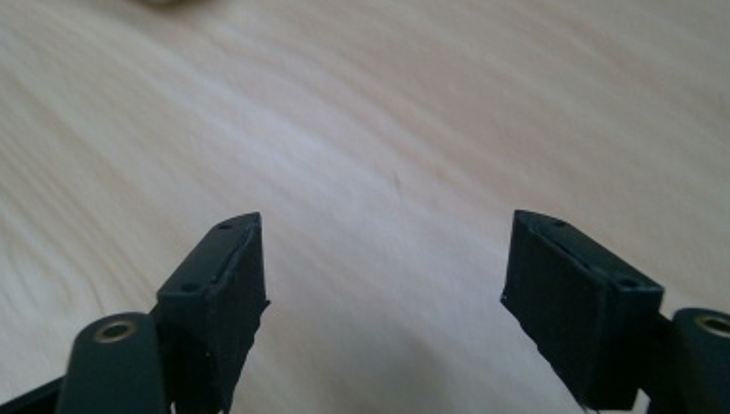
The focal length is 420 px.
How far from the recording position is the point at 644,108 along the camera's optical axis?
0.194 meters

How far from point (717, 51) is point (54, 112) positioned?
31.1 centimetres

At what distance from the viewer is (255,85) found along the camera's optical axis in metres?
0.177

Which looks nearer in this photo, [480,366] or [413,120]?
[480,366]

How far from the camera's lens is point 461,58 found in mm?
198

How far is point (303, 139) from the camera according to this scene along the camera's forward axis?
0.166 meters

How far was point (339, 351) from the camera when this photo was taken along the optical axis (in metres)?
0.128

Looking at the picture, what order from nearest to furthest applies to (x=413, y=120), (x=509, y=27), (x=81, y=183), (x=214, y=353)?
(x=214, y=353) < (x=81, y=183) < (x=413, y=120) < (x=509, y=27)

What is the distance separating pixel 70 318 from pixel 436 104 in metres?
0.155

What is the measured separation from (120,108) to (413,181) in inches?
4.74

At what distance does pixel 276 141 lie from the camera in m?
0.164

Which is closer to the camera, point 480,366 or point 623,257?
point 480,366

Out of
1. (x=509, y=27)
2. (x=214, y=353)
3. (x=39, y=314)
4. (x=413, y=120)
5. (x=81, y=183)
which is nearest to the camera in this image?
(x=214, y=353)

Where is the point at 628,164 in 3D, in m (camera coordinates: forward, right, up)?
(0.176, 0.109, 0.018)

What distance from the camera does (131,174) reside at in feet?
0.494

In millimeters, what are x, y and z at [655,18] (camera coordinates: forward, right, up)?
(229, 156, 101)

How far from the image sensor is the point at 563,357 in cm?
7.8

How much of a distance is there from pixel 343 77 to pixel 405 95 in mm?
28

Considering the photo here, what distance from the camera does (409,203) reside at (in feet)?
0.514

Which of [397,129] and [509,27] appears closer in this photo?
[397,129]

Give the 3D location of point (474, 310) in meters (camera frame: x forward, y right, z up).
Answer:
(0.139, 0.036, -0.034)

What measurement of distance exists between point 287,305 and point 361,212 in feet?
0.138

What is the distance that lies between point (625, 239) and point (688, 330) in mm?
108
